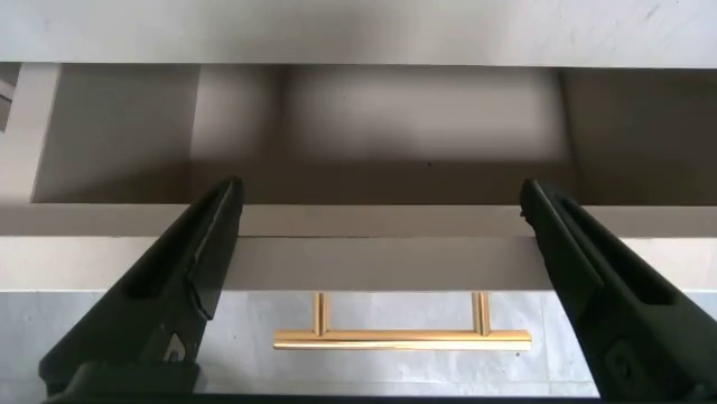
Q1. how far away is the spot at (53, 308) from the camera in this shot
Round it. Tell me briefly.
A1. It's roughly 57 centimeters from the lens.

Q2. Quick check: how far is the spot at (53, 308) from the spot at (241, 341)? Round it. Tell me briefly.
A2. Around 30 centimeters, point to point.

Q3. What depth does the camera see the spot at (531, 311) at? Round it. Tell me briefly.
A3. Roughly 58 centimeters from the viewpoint.

Q4. What distance is the spot at (241, 341) from the camera at? Round it. Tell me briefly.
A4. 56 centimeters.

